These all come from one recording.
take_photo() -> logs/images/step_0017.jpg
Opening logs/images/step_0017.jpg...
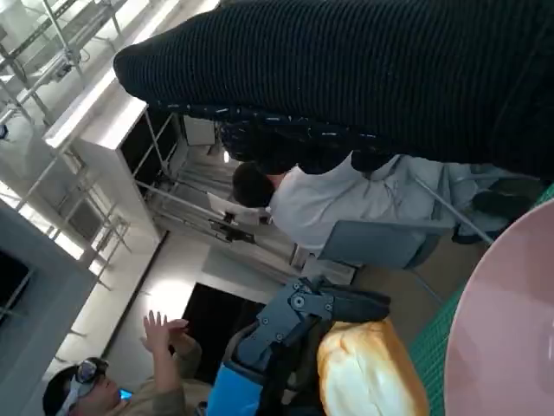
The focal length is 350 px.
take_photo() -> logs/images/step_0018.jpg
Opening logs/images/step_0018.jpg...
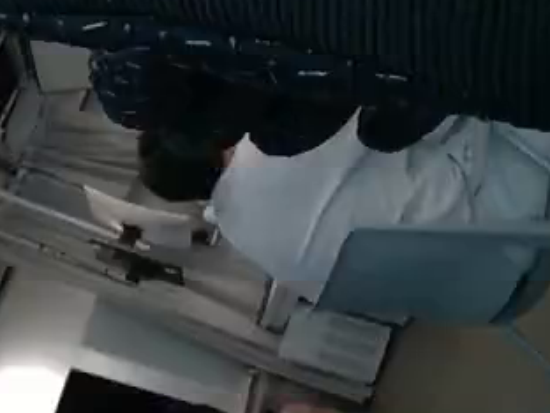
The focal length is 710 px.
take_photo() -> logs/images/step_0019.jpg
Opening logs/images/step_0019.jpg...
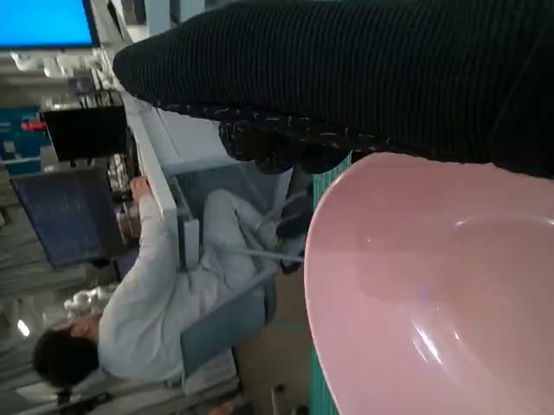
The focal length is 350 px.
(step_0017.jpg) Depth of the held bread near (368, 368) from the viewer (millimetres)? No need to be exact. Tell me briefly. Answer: 147 mm or so.
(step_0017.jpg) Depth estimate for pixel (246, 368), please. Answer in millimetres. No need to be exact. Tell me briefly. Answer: Around 178 mm.
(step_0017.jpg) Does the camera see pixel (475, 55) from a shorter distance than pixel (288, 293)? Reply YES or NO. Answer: YES.
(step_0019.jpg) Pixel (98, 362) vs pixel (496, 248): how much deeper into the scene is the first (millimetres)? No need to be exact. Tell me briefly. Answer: Close to 930 mm.
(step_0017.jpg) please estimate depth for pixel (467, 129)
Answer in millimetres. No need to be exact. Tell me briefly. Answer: Estimated at 79 mm.
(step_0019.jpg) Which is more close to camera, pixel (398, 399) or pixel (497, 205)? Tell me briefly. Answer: Going with pixel (497, 205).
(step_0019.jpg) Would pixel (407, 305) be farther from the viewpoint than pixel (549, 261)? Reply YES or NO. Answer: YES.
